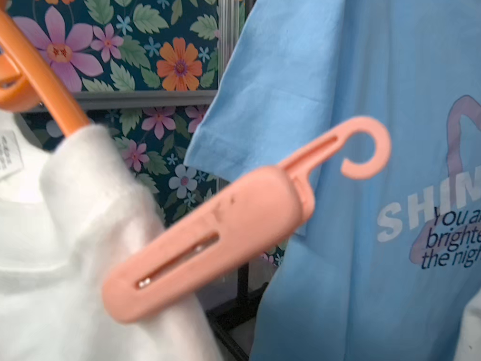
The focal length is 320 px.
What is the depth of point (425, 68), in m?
0.232
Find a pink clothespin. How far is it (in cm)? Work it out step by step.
Pixel: (266, 205)
Edge pixels: (225, 187), (266, 249)
Size in the image = √((266 − 225)² + (249 − 187)²) = 74 px
Real size ≈ 1.6 cm
Depth = focal length × real size / size in the image = 320 × 1.6 / 74 = 6.9 cm
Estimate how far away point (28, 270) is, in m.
0.112
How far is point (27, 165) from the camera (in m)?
0.122
